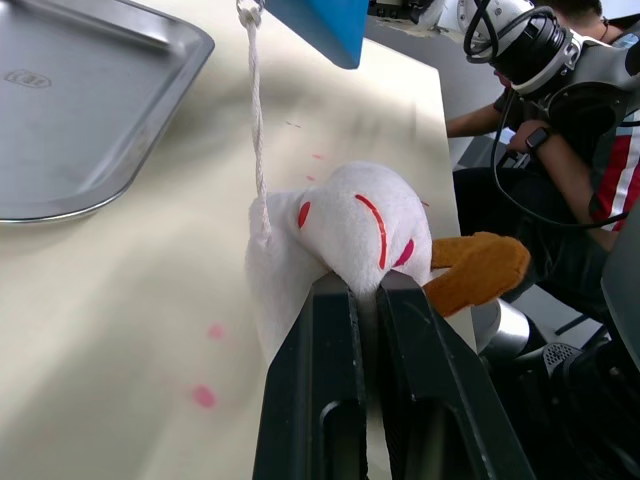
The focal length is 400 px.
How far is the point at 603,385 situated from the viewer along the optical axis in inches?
10.98

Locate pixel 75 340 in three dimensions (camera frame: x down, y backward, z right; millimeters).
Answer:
(42, -161, -102)

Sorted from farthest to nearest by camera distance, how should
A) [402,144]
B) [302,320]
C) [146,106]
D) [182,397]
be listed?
[402,144], [146,106], [182,397], [302,320]

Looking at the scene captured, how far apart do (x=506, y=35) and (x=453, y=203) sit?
152 mm

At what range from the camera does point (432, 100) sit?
53.8 cm

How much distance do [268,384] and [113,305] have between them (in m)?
0.142

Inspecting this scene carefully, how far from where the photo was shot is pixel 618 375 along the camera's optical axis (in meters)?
0.271

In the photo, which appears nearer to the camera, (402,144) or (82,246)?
(82,246)

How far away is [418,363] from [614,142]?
953 millimetres

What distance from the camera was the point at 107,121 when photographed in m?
0.259

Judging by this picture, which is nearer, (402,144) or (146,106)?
(146,106)

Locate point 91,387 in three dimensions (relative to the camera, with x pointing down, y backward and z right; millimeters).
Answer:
(57, -151, -89)

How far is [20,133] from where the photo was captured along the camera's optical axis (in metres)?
0.225

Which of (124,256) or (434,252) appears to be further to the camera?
(124,256)

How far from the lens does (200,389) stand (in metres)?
0.160

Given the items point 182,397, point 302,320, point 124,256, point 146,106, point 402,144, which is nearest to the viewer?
point 302,320

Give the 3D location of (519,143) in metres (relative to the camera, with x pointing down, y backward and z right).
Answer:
(-0.224, -0.919, 0.461)

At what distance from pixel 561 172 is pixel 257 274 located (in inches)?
37.89

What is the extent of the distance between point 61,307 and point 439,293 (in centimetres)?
15.9

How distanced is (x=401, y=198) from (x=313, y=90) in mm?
358

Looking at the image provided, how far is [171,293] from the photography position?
190 mm

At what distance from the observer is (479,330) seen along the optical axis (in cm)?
42.0

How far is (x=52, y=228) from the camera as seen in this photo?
0.194 m
